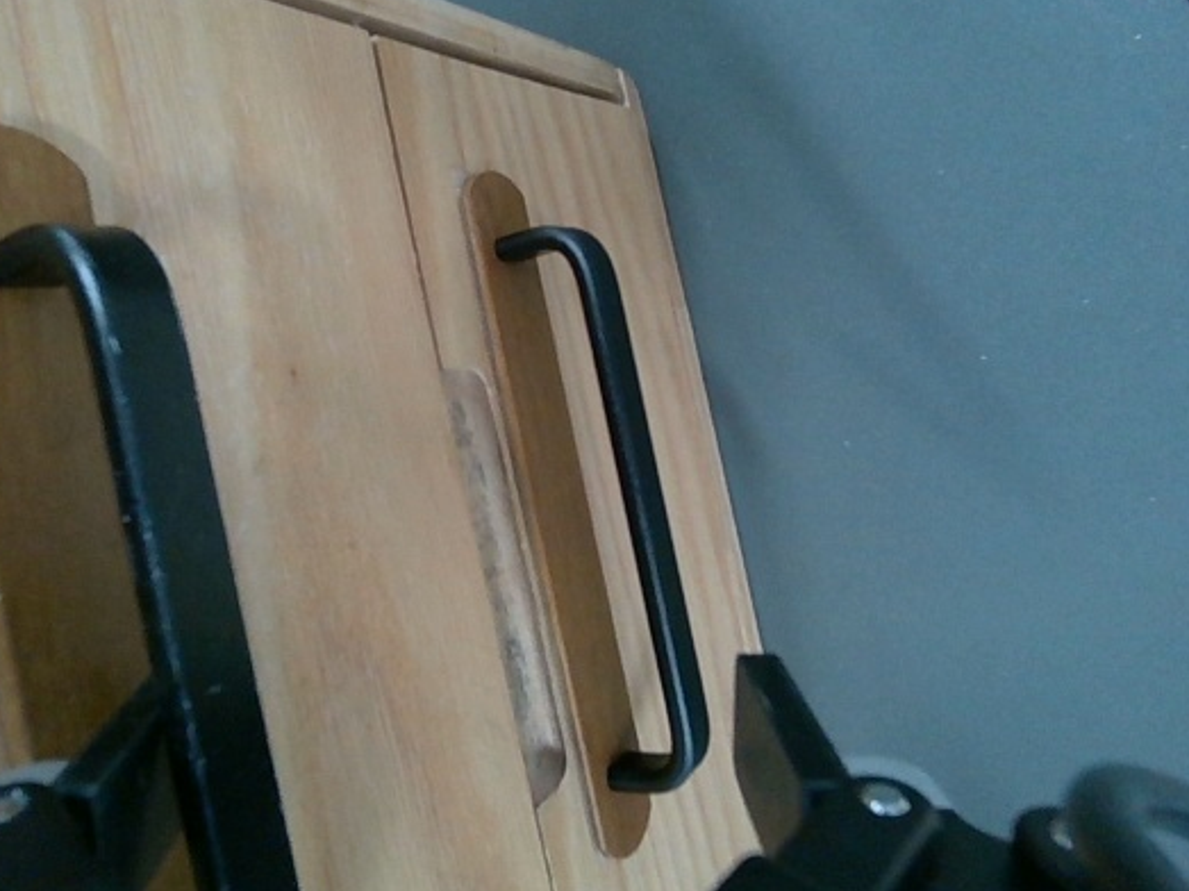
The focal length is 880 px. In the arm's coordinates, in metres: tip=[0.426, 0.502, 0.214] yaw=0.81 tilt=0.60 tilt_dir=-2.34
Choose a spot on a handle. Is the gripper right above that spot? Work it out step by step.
Handle: at (639, 771)
Spot straight below the gripper: (466, 670)
Offset right in the image ≈ -0.012 m, after correcting for the viewing angle (in raw pixels, the point is right of the landing spot)
Offset up in the image ≈ -0.070 m
Image right, in the arm's axes = (cos(yaw), sin(yaw)) = (cos(0.81), sin(0.81)) = (0.689, 0.724)
Image up, in the arm's axes = (-sin(yaw), cos(yaw)) = (-0.724, 0.689)
Move = offset right × image right + offset up × image up = -0.012 × (0.689, 0.724) + (-0.070) × (-0.724, 0.689) = (0.042, -0.057) m
Goal = tip + move = (0.426, 0.502) + (0.042, -0.057) = (0.468, 0.445) m
Distance to move = √(0.042² + (-0.057)²) = 0.071 m
Lined up (within 0.02 m)? 0.071 ≥ 0.02, so no
